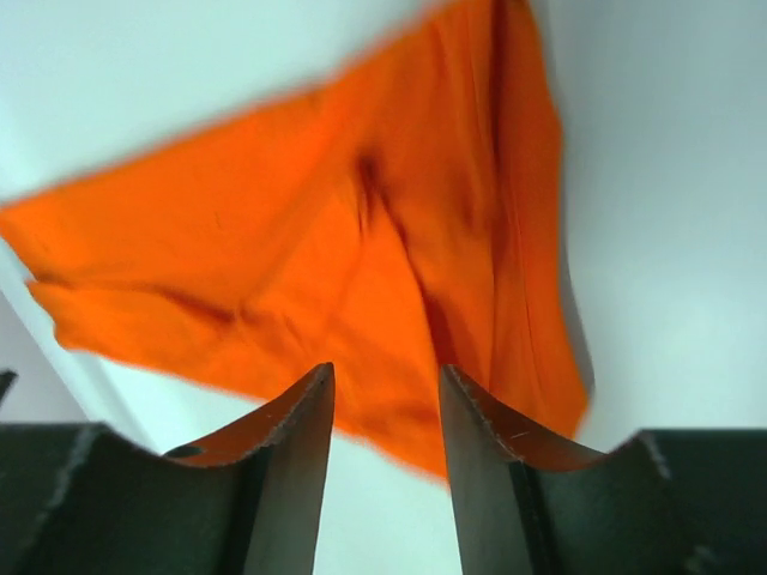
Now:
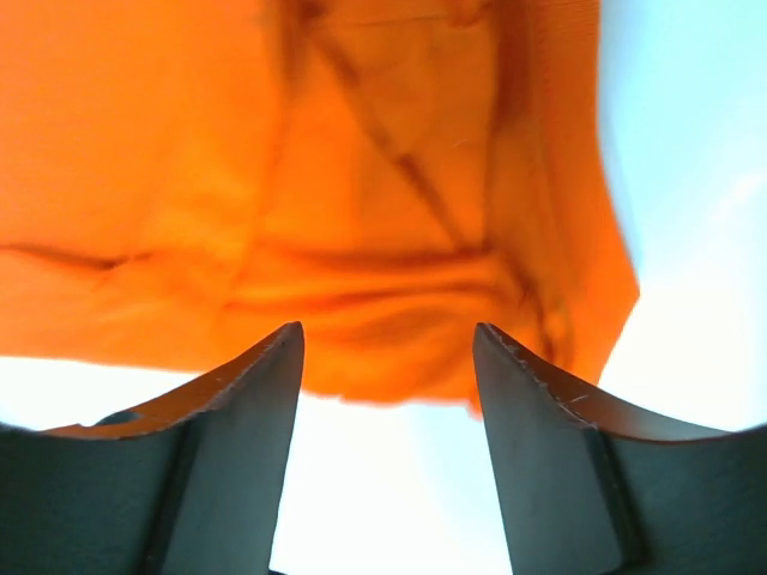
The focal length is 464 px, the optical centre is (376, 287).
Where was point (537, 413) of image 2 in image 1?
on the gripper
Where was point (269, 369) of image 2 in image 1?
on the gripper
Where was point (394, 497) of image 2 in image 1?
[413, 480]
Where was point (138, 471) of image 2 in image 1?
on the gripper
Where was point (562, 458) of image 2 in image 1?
on the gripper
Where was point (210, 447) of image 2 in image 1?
on the gripper
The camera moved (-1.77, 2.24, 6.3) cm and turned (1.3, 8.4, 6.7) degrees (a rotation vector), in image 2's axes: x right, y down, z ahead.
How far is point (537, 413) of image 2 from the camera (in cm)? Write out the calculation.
Match in image 1: it moves with the camera, so can't triangulate
Depth ≈ 8.6 cm
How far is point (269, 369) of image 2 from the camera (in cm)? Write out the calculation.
Match in image 1: it moves with the camera, so can't triangulate
Depth ≈ 10.6 cm
